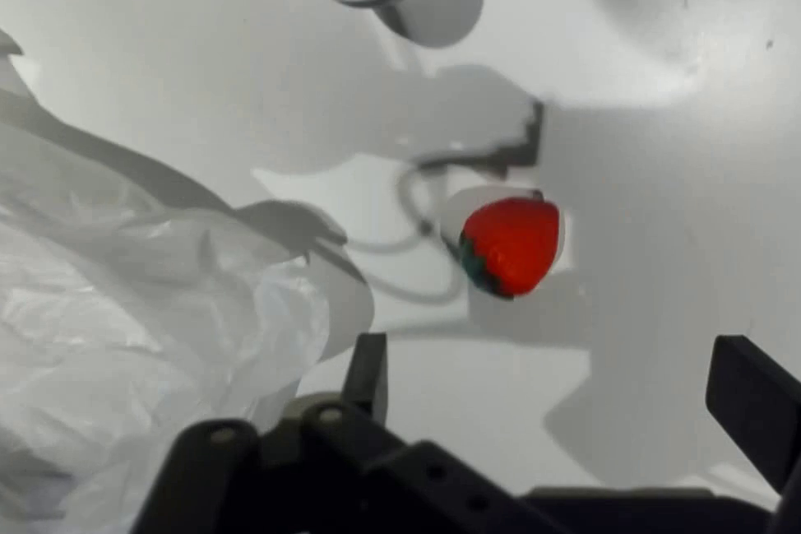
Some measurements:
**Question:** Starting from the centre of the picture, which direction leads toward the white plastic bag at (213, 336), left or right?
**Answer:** left

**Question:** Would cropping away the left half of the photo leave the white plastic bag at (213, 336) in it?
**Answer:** no

